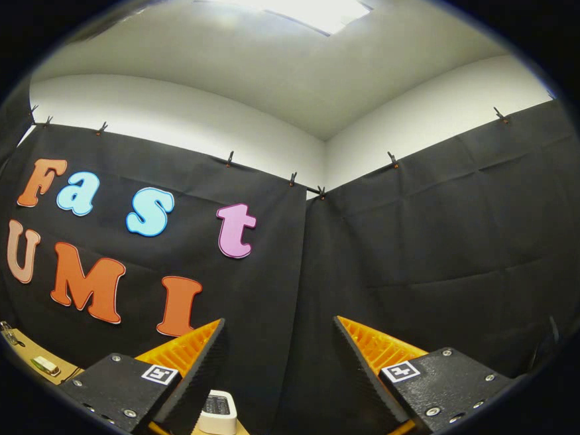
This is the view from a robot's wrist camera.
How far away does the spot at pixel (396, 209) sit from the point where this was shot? 78.9 cm
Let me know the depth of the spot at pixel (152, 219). 73.4 cm
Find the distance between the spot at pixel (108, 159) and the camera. 65.0 cm
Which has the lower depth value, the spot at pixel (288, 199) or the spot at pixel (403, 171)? the spot at pixel (403, 171)
